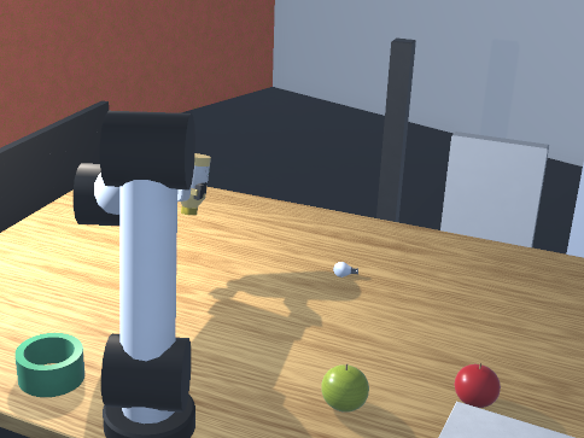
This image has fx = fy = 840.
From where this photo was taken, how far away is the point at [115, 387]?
about 1.08 m

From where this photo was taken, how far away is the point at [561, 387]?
about 1.31 m

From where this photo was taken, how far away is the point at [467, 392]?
about 1.23 m

